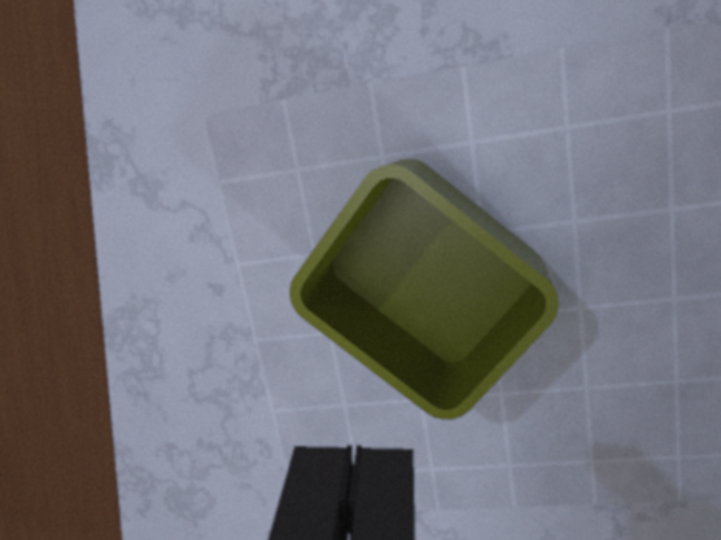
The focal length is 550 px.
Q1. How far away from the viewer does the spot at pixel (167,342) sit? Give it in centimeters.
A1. 41.1 cm.

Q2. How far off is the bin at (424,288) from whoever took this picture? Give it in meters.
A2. 0.355 m.

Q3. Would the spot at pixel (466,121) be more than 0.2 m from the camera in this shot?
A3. Yes.

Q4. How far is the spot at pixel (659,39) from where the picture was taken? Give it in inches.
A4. 11.6 in.

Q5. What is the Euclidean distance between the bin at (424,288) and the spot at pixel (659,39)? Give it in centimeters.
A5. 19.4 cm.

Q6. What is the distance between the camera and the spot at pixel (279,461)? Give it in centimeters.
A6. 41.6 cm.

